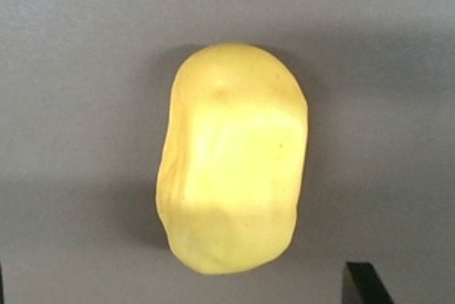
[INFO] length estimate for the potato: 9 centimeters
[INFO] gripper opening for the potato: 5 centimeters
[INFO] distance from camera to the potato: 21 centimeters
